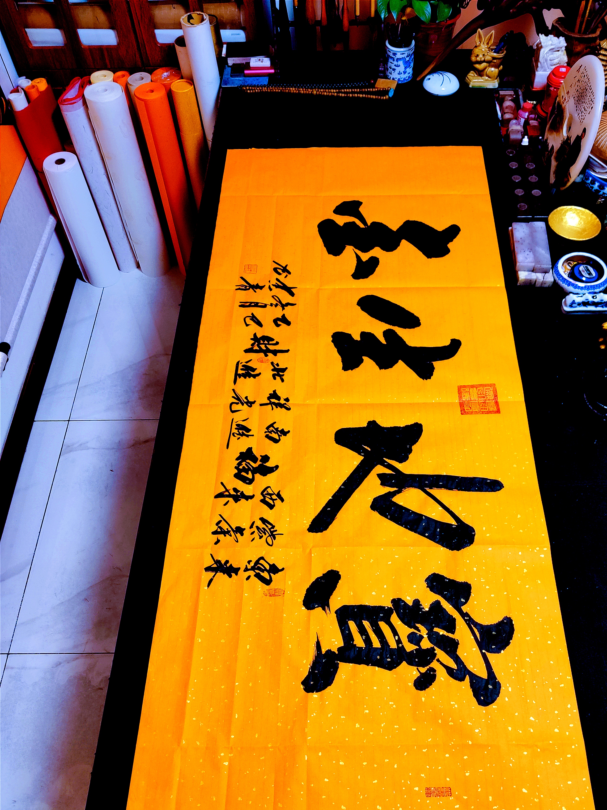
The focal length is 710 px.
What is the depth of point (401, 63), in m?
2.08
